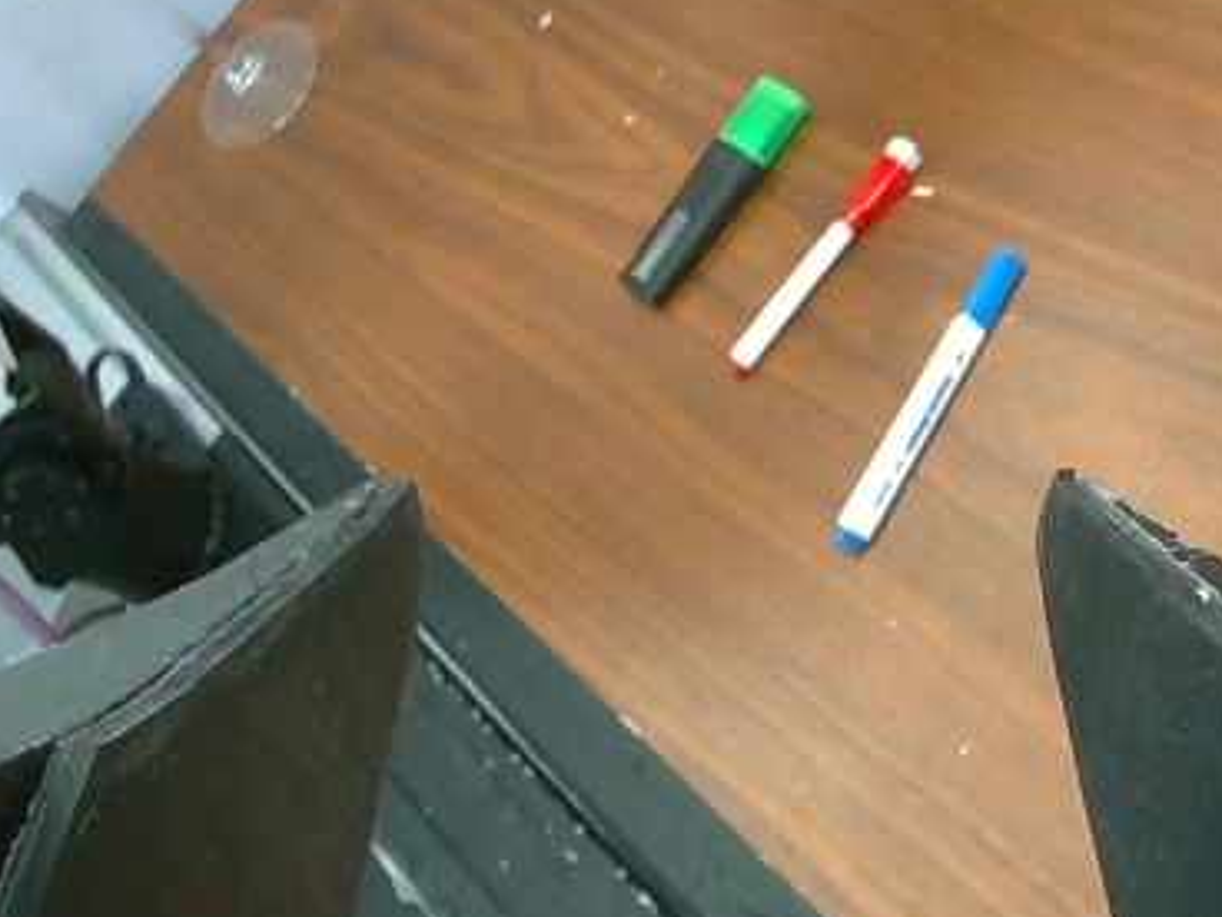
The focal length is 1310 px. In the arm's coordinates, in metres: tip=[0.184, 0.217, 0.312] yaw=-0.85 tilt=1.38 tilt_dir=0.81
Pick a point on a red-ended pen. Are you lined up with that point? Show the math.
Red-ended pen: pixel (891, 171)
Where the gripper would land if lowered straight down: (1161, 827)
Error right in the picture ≈ -0.063 m
Error up in the picture ≈ 0.242 m
Picture right, in the arm's axes = (cos(yaw), sin(yaw)) = (cos(-0.85), sin(-0.85)) = (0.660, -0.751)
Picture up, in the arm's axes = (-sin(yaw), cos(yaw)) = (0.751, 0.660)
Move = error right × picture right + error up × picture up = -0.063 × (0.660, -0.751) + 0.242 × (0.751, 0.660) = (0.140, 0.207) m
New position = tip + move = (0.184, 0.217) + (0.140, 0.207) = (0.324, 0.424) m
Length of the move = √(0.140² + 0.207²) = 0.250 m
Lined up (within 0.02 m)? 0.250 ≥ 0.02, so no
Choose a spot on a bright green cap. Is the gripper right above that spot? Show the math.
Bright green cap: pixel (772, 111)
Where the gripper would land if lowered straight down: (1161, 827)
Error right in the picture ≈ -0.110 m
Error up in the picture ≈ 0.281 m
Picture right, in the arm's axes = (cos(yaw), sin(yaw)) = (cos(-0.85), sin(-0.85)) = (0.660, -0.751)
Picture up, in the arm's axes = (-sin(yaw), cos(yaw)) = (0.751, 0.660)
Move = error right × picture right + error up × picture up = -0.110 × (0.660, -0.751) + 0.281 × (0.751, 0.660) = (0.138, 0.268) m
New position = tip + move = (0.184, 0.217) + (0.138, 0.268) = (0.322, 0.485) m
Length of the move = √(0.138² + 0.268²) = 0.301 m
Lined up (within 0.02 m)? 0.301 ≥ 0.02, so no
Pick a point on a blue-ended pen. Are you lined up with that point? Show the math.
Blue-ended pen: pixel (981, 313)
Where the gripper would land if lowered straight down: (1161, 827)
Error right in the picture ≈ -0.036 m
Error up in the picture ≈ 0.176 m
Picture right, in the arm's axes = (cos(yaw), sin(yaw)) = (cos(-0.85), sin(-0.85)) = (0.660, -0.751)
Picture up, in the arm's axes = (-sin(yaw), cos(yaw)) = (0.751, 0.660)
Move = error right × picture right + error up × picture up = -0.036 × (0.660, -0.751) + 0.176 × (0.751, 0.660) = (0.108, 0.143) m
New position = tip + move = (0.184, 0.217) + (0.108, 0.143) = (0.292, 0.360) m
Length of the move = √(0.108² + 0.143²) = 0.179 m
Lined up (within 0.02 m)? 0.179 ≥ 0.02, so no
